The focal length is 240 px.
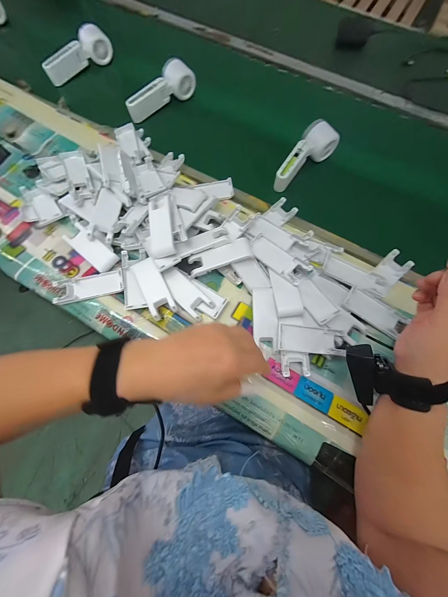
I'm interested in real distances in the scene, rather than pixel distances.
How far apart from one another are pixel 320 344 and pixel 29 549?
343 mm

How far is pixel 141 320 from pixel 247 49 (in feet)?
2.451

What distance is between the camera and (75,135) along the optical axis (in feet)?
1.646

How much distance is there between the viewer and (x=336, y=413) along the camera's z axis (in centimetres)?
33.7

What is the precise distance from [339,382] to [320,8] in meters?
0.883

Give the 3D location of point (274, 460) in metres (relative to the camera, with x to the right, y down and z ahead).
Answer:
(0.091, 0.294, 0.438)

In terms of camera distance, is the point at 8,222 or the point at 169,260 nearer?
the point at 169,260

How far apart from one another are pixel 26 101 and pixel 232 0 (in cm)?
60.1

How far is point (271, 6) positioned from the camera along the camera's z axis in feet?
2.088

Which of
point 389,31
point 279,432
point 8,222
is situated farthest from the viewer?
point 389,31

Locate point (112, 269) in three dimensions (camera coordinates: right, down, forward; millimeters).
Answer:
(-189, -49, 406)

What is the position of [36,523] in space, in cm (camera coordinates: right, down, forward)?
(-9.7, 11.6, 12.5)

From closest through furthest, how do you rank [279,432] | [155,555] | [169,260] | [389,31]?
[155,555] → [279,432] → [169,260] → [389,31]

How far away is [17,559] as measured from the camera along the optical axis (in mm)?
105

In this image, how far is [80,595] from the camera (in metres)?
0.106

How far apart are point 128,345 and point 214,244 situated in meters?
0.227

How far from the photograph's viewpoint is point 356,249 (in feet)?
1.414

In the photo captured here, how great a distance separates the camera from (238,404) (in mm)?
341

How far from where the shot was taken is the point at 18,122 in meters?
0.520

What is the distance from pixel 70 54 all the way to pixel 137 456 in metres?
0.882

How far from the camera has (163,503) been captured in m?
0.181

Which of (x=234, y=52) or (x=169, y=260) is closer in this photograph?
(x=169, y=260)

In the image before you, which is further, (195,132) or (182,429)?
(195,132)
